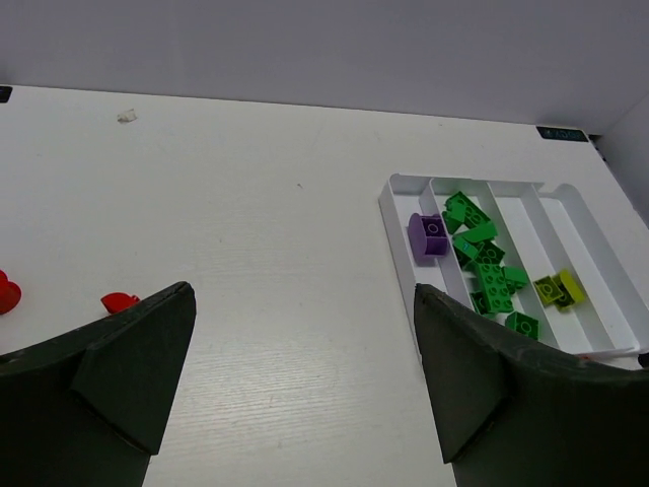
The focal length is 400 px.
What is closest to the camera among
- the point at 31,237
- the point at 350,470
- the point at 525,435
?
the point at 525,435

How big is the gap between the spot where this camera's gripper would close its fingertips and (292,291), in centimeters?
32.9

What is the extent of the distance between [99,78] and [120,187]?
18.7cm

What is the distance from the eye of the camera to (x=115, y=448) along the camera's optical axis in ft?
0.304

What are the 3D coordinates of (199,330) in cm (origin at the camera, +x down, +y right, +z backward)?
(9.0, -12.7, -43.0)

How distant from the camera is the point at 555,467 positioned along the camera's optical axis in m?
0.064

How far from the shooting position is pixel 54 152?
0.511 metres

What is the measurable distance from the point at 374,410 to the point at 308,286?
15.7cm

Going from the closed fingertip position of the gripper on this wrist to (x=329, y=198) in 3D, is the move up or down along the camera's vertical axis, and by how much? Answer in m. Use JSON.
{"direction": "up", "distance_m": 0.085}

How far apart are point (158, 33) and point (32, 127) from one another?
209mm

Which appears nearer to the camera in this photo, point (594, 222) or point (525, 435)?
point (525, 435)

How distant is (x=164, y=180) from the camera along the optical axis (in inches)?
20.59

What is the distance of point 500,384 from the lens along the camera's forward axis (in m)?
0.078

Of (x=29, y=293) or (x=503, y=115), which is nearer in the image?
(x=29, y=293)

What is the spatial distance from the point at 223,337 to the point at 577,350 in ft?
1.455

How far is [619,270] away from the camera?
55.7 centimetres

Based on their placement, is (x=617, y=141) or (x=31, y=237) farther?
(x=617, y=141)

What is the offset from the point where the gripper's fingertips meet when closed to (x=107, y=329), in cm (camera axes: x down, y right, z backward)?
(0.3, -4.6, 5.2)

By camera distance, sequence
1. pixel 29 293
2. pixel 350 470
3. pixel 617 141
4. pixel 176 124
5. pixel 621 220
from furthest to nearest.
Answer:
pixel 617 141 > pixel 621 220 > pixel 176 124 > pixel 29 293 > pixel 350 470

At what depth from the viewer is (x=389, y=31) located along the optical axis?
0.561m

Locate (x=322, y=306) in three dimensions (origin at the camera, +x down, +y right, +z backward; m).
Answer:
(0.071, 0.007, -0.473)

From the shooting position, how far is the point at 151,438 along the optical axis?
0.112 meters

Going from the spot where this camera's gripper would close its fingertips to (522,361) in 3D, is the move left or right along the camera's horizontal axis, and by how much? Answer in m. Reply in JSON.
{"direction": "right", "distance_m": 0.044}

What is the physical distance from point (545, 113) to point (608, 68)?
0.110m

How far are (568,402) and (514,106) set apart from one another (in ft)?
2.560

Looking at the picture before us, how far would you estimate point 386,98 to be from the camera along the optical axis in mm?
662

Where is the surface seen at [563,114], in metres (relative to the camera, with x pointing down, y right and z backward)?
(-0.251, 0.465, -0.743)
